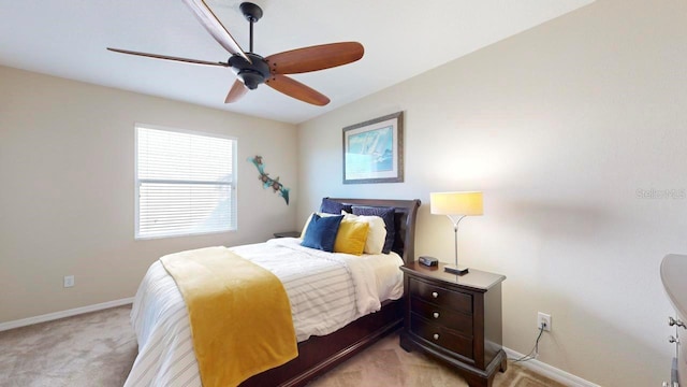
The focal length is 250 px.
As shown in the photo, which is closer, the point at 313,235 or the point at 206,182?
the point at 313,235

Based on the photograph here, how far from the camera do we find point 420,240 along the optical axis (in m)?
2.63

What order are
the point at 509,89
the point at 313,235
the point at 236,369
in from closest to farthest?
the point at 236,369 < the point at 509,89 < the point at 313,235

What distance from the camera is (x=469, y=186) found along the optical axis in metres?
2.27

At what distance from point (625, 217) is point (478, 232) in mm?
874

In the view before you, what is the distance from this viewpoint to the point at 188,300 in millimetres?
1357

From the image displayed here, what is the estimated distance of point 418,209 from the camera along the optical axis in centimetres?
259

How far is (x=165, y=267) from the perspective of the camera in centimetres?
189

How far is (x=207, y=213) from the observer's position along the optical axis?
12.0ft

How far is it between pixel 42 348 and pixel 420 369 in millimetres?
3078

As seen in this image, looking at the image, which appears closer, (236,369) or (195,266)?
(236,369)

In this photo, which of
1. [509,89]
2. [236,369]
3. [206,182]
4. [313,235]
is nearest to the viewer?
[236,369]

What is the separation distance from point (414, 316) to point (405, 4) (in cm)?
229

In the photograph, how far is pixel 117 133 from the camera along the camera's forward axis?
9.81 ft

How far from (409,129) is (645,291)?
207 cm

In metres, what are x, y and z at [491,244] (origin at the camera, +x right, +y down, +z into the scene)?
(1.23, 0.43, 2.13)

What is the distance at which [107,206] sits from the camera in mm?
2941

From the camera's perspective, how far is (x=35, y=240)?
260 centimetres

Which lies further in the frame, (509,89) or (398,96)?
(398,96)

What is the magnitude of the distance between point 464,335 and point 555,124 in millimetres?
1623

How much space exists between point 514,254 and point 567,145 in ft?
2.84

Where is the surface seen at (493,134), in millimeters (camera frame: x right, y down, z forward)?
(1251, -489, 2129)

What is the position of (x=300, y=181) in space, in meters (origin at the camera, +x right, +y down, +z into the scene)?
(-0.76, -0.22, 4.48)
